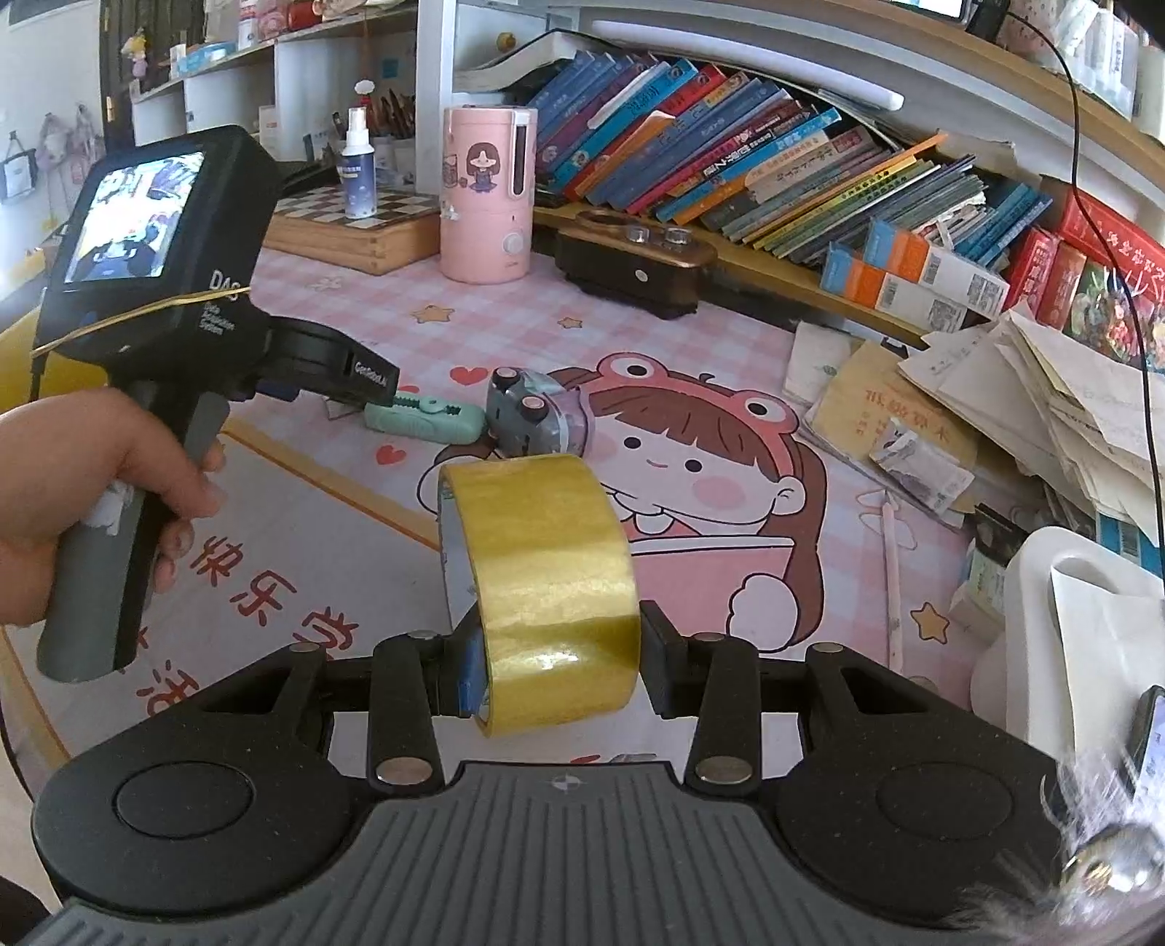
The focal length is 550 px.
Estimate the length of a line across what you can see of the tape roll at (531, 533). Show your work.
Actual span ≈ 7.0 cm
Edge pixels: (524, 457), (558, 722)
Span in pixels = √((558 - 524)² + (722 - 457)²) = 267 px
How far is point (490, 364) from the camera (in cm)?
35.7
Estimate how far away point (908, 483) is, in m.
0.289
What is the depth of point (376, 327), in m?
0.390
